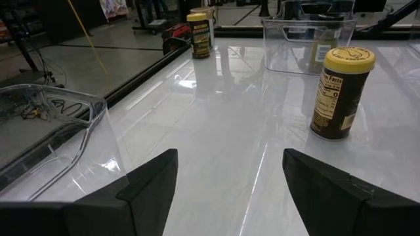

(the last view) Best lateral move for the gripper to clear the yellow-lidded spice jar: left.
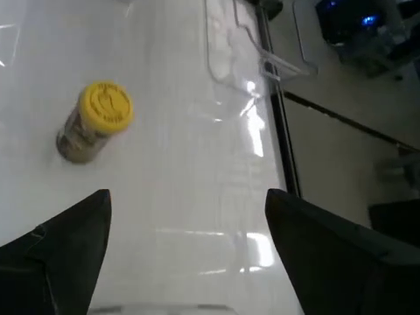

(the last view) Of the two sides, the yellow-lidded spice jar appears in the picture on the left.
